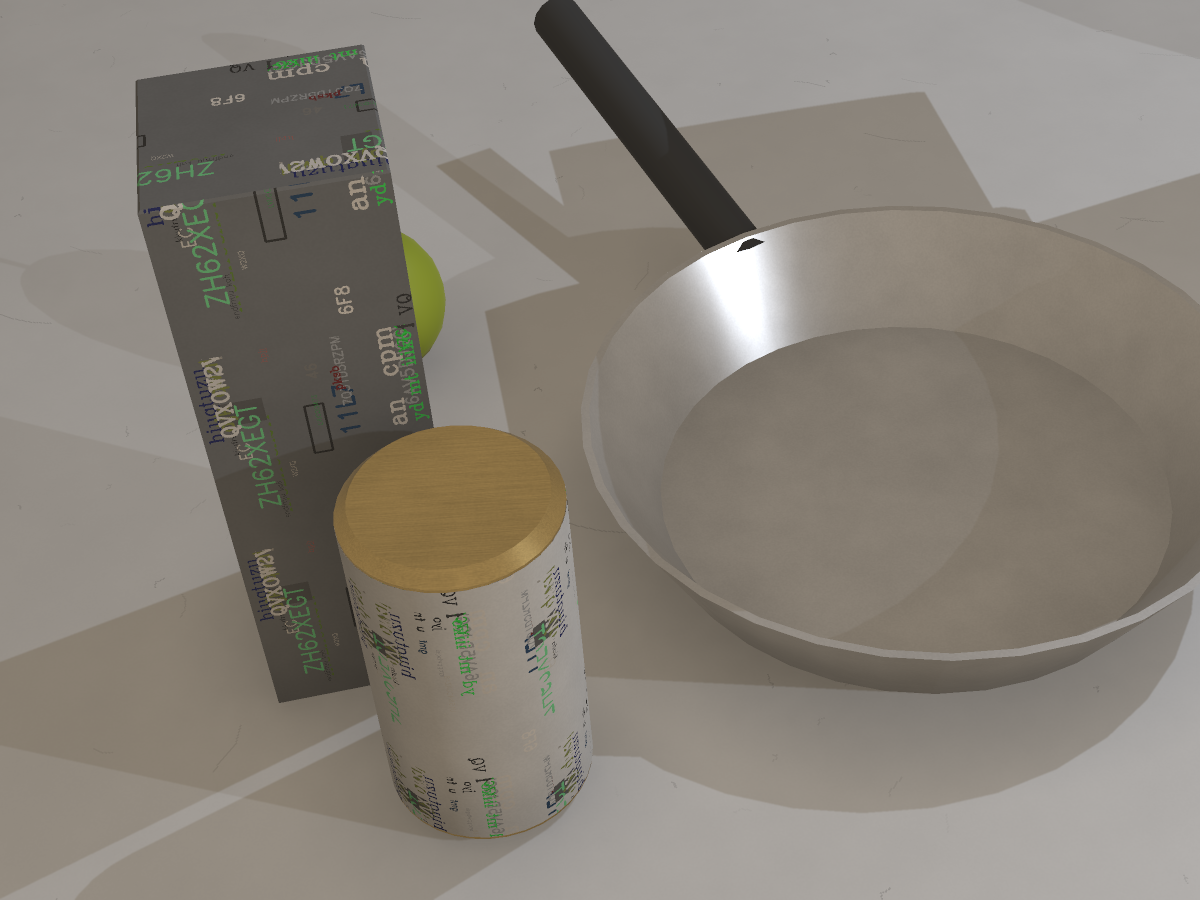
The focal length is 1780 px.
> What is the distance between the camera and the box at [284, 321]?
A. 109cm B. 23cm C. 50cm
C.
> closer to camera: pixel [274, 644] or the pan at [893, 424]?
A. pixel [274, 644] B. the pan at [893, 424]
A.
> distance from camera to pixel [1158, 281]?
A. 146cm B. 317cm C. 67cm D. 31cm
C.
